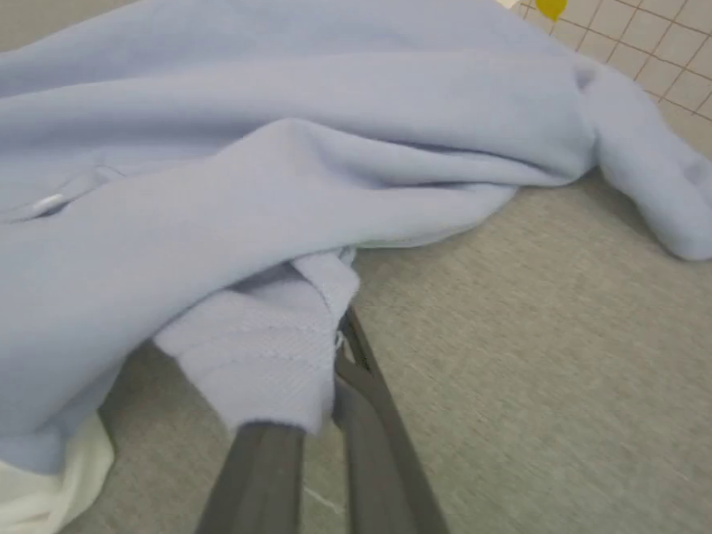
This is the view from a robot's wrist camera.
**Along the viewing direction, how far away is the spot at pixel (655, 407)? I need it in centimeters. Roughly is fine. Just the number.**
14

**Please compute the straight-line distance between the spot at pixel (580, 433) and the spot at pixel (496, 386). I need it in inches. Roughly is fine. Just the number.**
1

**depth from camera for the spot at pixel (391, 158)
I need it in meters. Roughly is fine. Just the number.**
0.16

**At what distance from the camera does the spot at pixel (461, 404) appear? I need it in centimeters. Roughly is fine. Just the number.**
13

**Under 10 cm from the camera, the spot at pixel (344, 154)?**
no

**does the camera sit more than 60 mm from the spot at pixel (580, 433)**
yes

